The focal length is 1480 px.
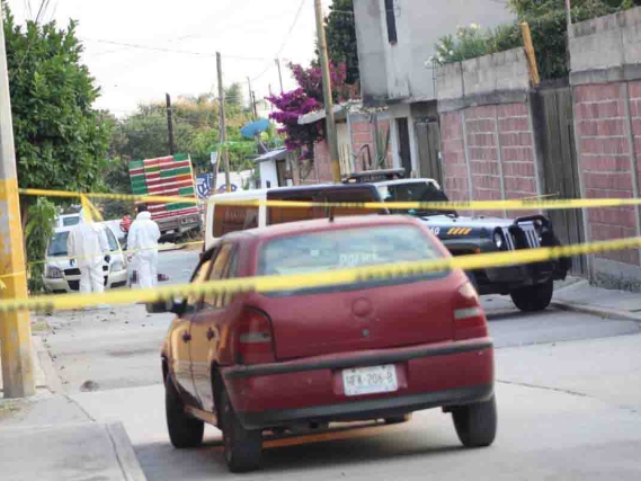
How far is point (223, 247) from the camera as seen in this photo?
10381 millimetres

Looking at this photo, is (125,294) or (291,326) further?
(291,326)

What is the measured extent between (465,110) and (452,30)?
270 inches

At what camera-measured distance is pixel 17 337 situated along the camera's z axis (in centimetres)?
1516

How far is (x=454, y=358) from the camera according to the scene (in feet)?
29.5

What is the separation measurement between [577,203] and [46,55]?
16.1 meters

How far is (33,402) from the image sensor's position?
48.5 ft

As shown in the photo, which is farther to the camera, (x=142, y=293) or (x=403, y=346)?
(x=403, y=346)

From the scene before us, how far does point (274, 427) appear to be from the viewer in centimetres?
899

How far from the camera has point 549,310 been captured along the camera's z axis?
1985 cm

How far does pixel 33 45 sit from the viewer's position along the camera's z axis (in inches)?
1022

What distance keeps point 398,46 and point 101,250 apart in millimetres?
10841

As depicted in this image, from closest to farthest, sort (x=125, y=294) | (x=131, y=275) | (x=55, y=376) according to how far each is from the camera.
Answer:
(x=125, y=294), (x=55, y=376), (x=131, y=275)

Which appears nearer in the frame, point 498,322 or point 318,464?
point 318,464

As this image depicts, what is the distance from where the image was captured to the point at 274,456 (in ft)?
33.0

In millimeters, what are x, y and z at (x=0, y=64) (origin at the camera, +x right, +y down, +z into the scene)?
(-3245, -1783, 14968)

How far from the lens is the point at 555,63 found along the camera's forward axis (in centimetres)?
2695

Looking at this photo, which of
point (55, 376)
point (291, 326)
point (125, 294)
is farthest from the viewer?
point (55, 376)

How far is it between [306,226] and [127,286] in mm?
23946

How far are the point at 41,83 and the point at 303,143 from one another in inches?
950

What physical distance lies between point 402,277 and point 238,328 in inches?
41.2

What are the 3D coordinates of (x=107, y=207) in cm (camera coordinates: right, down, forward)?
(-1147, -176, 7953)

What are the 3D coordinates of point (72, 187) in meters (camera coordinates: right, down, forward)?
(-4.51, -0.96, 26.83)
